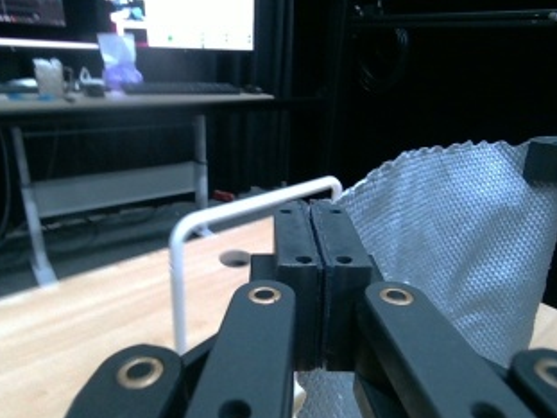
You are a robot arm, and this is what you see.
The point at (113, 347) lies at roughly 389 mm from the camera.
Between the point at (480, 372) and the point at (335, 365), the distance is 36 mm.
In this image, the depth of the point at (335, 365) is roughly 84 mm.
